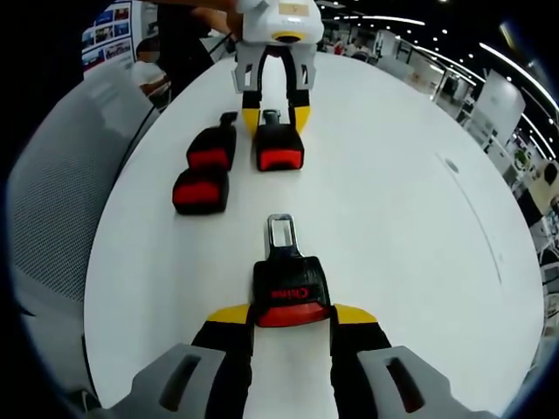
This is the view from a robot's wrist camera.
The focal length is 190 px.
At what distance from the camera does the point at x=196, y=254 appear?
14.7 centimetres
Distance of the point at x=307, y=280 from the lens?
11.6 centimetres
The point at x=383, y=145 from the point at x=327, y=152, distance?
11.5 centimetres
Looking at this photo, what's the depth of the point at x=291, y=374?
10.1 centimetres
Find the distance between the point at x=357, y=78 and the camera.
52.6 centimetres
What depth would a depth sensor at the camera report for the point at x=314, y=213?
17.8 centimetres
